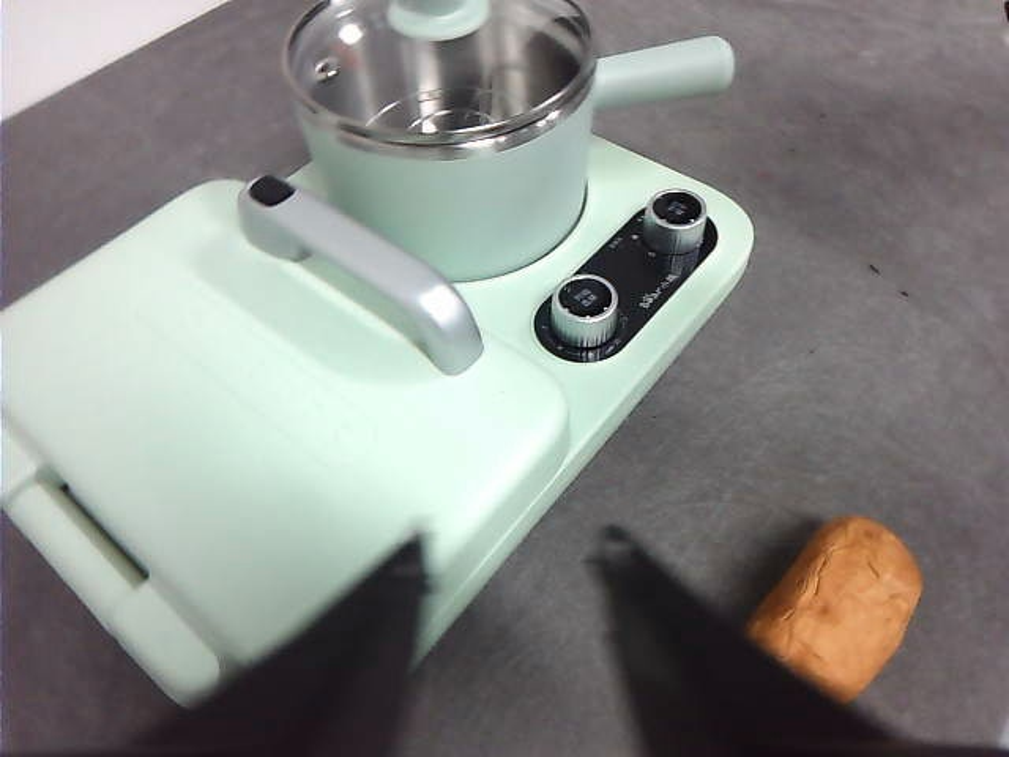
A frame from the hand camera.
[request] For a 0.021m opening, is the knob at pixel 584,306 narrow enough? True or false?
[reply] False
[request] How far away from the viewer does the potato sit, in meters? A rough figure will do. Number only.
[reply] 0.30
